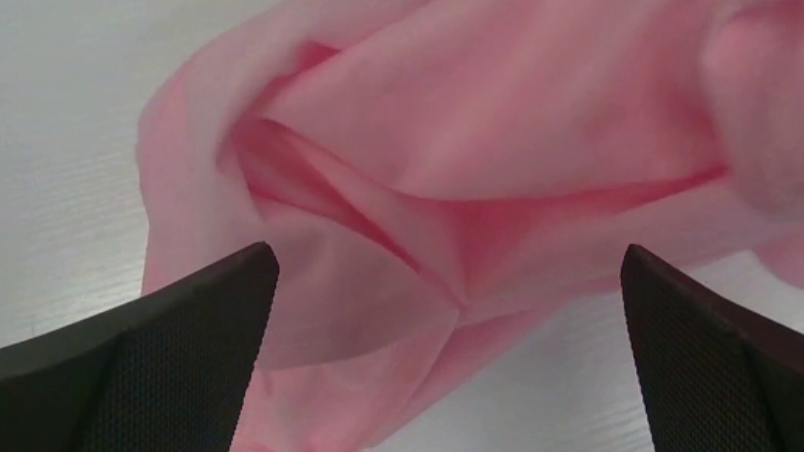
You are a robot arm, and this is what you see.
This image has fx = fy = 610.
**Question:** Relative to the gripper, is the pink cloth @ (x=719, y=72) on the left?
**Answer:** No

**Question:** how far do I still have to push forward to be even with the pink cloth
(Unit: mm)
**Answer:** 76 mm

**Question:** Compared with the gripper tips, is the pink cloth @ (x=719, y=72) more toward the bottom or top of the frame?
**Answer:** Top

